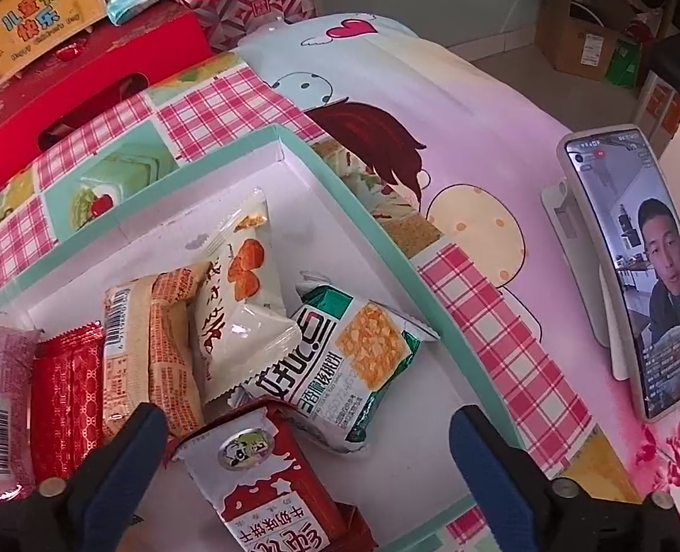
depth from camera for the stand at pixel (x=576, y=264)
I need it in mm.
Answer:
207 millimetres
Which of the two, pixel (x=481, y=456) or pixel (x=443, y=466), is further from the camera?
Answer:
pixel (x=443, y=466)
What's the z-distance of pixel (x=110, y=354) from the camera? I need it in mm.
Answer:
151 millimetres
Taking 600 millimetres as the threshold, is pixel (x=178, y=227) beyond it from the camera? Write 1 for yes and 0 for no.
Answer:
0
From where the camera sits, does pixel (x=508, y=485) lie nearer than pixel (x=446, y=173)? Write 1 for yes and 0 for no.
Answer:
1
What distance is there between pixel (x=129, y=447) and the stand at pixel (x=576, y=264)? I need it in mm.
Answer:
241 millimetres
